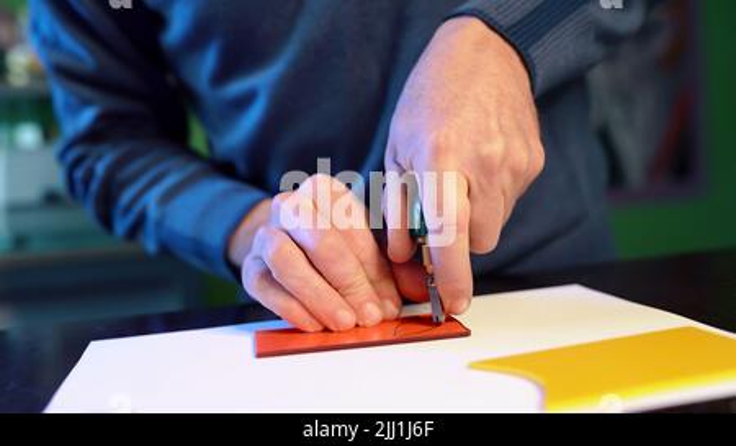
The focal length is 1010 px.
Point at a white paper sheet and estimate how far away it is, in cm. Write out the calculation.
Position in the image: (355, 370)
Edges: (56, 394), (689, 321)
Size in pixels = √((689 − 56)² + (394 − 321)²) = 637 px
True size ≈ 34.0 cm
Distance from the camera = focal length × true size ÷ size in pixels = 1010 × 34.0 ÷ 637 = 53.9 cm
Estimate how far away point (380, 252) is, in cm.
63.5
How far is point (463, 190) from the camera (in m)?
0.585
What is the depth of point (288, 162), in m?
0.794
